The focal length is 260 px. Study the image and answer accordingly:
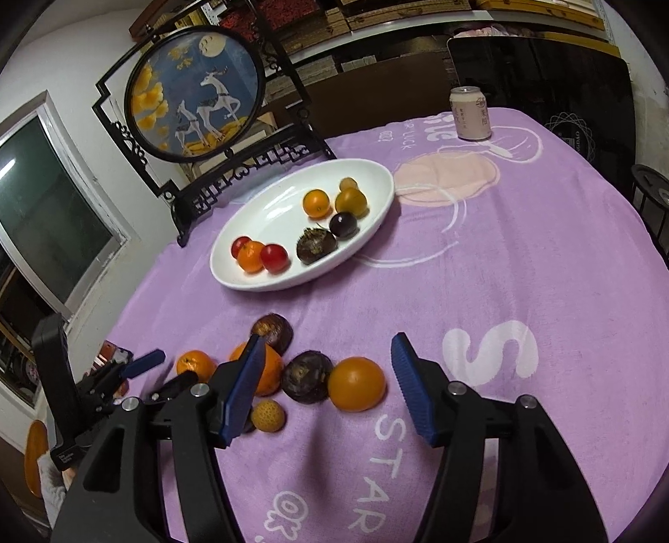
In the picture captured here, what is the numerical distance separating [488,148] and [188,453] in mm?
456

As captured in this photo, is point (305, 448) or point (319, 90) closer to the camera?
point (305, 448)

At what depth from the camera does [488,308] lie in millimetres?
169

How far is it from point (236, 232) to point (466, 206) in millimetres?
319

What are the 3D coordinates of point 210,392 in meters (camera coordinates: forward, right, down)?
(0.070, -0.040, 0.039)

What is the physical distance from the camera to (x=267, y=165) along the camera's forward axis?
0.552 metres

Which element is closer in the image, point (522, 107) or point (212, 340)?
point (212, 340)

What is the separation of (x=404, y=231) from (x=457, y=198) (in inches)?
3.10

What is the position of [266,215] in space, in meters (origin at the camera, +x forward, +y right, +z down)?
(0.395, -0.107, -0.089)

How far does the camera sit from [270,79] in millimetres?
971

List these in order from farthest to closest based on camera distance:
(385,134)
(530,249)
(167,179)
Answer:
1. (167,179)
2. (385,134)
3. (530,249)

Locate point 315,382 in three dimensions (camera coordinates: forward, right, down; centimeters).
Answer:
(16.7, -1.3, 7.7)

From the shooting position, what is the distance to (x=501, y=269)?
7.27 inches

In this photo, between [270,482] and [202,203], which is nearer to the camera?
[270,482]

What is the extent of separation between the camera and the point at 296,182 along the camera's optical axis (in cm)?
40.8

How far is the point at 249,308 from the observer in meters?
0.273

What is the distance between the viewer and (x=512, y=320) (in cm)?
15.4

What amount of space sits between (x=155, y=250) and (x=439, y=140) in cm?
143.2

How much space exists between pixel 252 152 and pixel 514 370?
56.3 centimetres

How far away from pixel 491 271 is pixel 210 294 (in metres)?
0.331

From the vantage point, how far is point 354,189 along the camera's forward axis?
0.287 m

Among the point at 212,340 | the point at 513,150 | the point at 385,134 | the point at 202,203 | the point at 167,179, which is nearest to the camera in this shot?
the point at 212,340

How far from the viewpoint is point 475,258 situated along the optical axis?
0.668 feet
